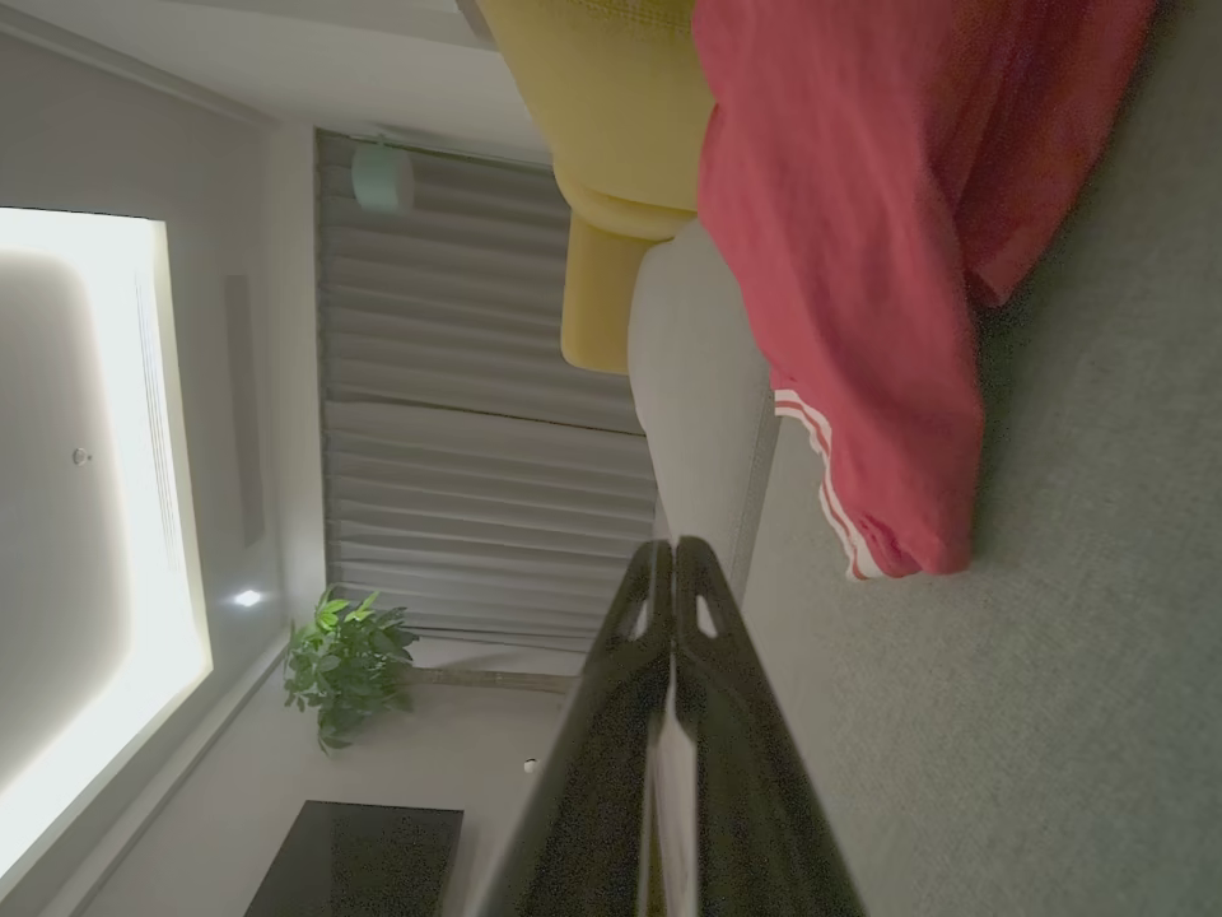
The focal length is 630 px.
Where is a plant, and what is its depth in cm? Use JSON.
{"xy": [346, 666], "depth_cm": 343.7}
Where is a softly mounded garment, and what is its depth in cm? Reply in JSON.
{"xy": [913, 116], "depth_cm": 15.3}
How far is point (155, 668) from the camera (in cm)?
293.6
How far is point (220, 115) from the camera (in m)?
2.929
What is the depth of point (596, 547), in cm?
429.7
